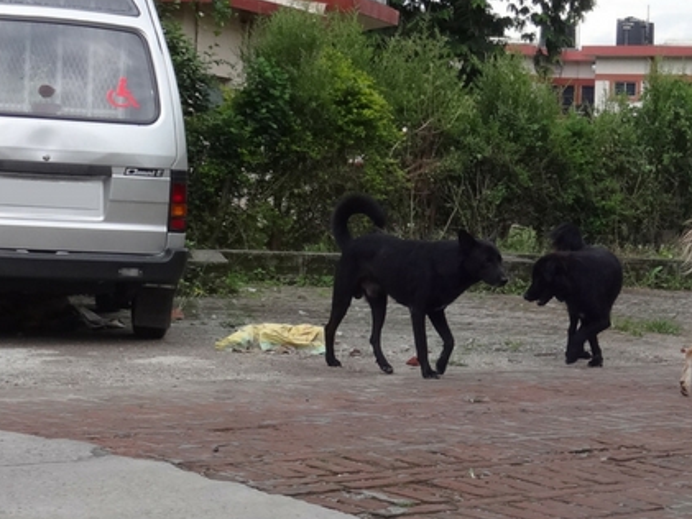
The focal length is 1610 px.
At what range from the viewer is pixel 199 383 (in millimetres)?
9384

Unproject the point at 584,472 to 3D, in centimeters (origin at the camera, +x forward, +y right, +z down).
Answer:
(697, 104, 94)

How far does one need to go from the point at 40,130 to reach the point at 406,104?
903 centimetres

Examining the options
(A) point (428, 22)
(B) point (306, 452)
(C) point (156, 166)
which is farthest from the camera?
(A) point (428, 22)

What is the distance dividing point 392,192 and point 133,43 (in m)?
7.37

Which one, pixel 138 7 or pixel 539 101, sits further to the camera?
pixel 539 101

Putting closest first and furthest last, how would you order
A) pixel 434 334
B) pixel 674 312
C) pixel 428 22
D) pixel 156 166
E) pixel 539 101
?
pixel 156 166
pixel 434 334
pixel 674 312
pixel 539 101
pixel 428 22

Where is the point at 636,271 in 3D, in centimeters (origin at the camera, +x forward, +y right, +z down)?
(1964, 359, 14)

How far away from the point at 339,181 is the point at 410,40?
3865 millimetres

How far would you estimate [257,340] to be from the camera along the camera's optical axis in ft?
37.3

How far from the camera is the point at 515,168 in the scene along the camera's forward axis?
19.4m

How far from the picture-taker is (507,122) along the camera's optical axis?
19.6 meters

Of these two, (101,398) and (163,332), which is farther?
(163,332)

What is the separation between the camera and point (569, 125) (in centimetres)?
2016

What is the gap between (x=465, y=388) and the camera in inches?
384

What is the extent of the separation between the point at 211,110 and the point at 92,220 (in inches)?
255

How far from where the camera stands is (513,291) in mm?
17709

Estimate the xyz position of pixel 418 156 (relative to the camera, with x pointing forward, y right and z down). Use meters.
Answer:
(19.05, 0.86, -1.21)

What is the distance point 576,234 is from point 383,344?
5.60 ft

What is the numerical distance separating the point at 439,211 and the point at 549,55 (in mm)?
17258

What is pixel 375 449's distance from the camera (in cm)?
726

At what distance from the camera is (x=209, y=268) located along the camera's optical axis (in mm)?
15232
